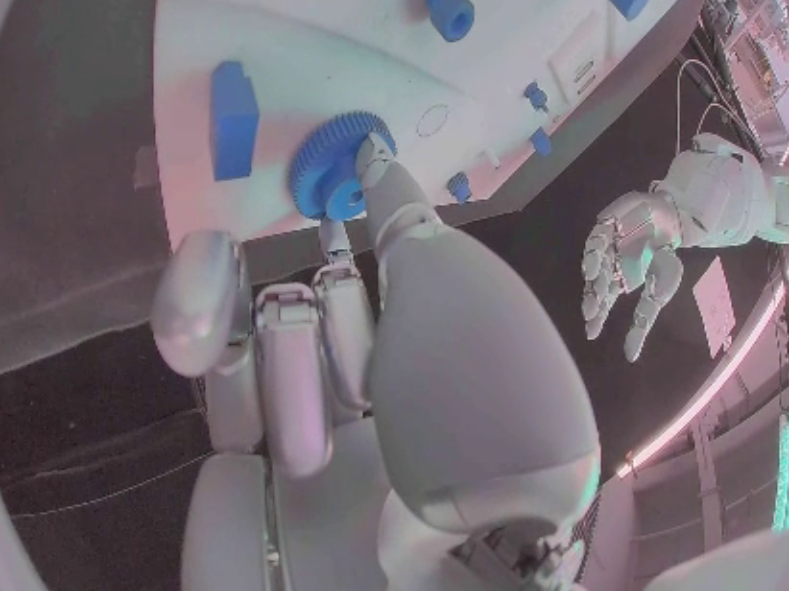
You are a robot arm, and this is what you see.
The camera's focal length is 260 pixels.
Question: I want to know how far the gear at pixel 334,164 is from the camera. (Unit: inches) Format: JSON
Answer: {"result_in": 4.7}

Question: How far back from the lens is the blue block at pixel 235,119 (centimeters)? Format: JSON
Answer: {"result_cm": 5.7}

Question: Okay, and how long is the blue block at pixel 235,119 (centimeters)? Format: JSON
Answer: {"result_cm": 3.1}

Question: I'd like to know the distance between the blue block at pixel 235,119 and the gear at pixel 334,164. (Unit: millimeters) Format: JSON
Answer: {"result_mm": 64}

